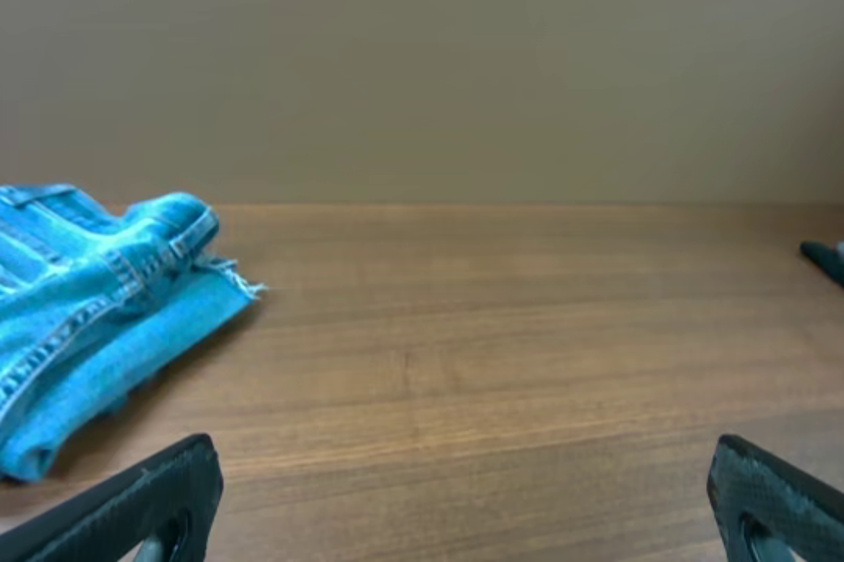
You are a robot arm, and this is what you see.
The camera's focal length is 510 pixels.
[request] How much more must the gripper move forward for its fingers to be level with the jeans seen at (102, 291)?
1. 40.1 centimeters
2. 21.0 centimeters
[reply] 2
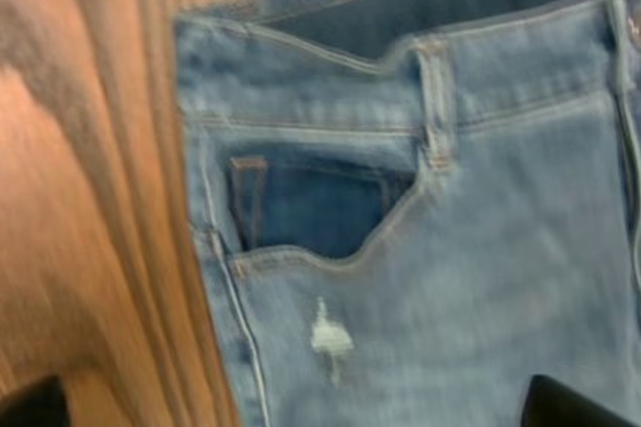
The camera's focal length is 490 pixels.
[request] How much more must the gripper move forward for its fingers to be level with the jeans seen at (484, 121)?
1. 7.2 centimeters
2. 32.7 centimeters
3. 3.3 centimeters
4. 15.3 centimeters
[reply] 4
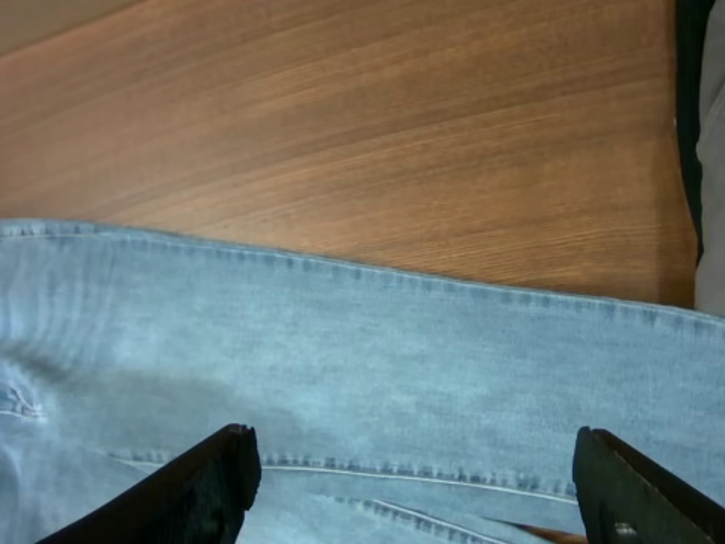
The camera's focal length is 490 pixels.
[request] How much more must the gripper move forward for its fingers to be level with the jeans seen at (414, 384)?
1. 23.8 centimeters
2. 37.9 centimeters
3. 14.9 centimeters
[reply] 1
